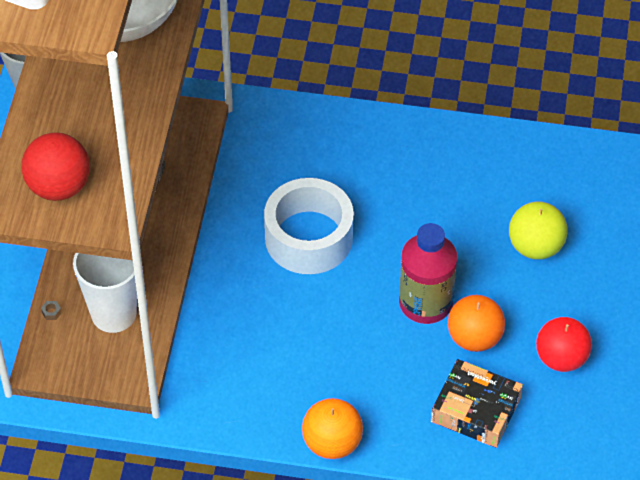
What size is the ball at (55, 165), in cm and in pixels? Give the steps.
Actual span ≈ 6.6 cm
Endpoints: (31, 190), (79, 142)
Apparent span = √((79 - 31)² + (190 - 142)²) = 68 px
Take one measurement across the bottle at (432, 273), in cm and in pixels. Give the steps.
Actual span ≈ 5.9 cm
Endpoints: (401, 271), (455, 275)
Apparent span = √((455 - 401)² + (275 - 271)²) = 54 px
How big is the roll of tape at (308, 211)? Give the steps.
Actual span ≈ 11.1 cm
Endpoints: (308, 178), (308, 273)
Apparent span = 273 - 178 = 95 px
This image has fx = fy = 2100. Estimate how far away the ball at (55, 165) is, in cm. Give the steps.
Distance from the camera = focal length · actual span / apparent span = 2100 · 6.6 / 68 = 203.8 cm
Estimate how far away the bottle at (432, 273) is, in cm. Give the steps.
Distance from the camera = focal length · actual span / apparent span = 2100 · 5.9 / 54 = 229.4 cm
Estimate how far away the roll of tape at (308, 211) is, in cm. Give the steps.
Distance from the camera = focal length · actual span / apparent span = 2100 · 11.1 / 95 = 245.4 cm
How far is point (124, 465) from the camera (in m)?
3.258
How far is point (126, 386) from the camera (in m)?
2.291
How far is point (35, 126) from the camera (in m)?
2.126
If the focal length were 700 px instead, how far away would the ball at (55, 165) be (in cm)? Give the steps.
Distance from the camera = focal length · actual span / apparent span = 700 · 6.6 / 68 = 67.9 cm
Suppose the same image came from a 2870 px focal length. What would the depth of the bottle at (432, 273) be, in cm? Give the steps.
Distance from the camera = focal length · actual span / apparent span = 2870 · 5.9 / 54 = 313.6 cm
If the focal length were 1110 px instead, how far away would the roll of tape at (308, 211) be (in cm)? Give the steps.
Distance from the camera = focal length · actual span / apparent span = 1110 · 11.1 / 95 = 129.7 cm
